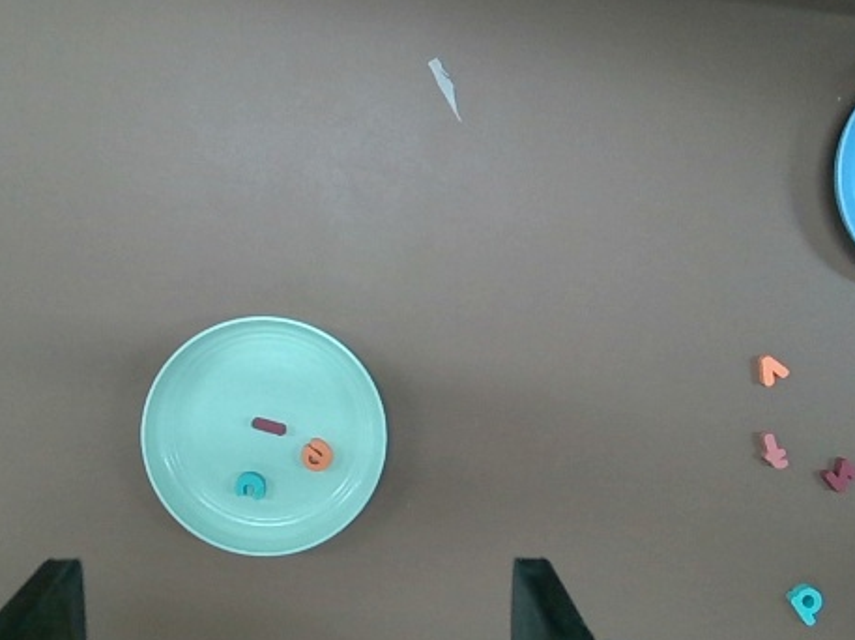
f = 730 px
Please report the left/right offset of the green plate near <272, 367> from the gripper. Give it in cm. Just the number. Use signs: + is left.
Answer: 5.1
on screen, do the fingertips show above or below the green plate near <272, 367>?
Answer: below
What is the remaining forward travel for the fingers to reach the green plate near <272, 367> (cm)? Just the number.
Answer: 43.3
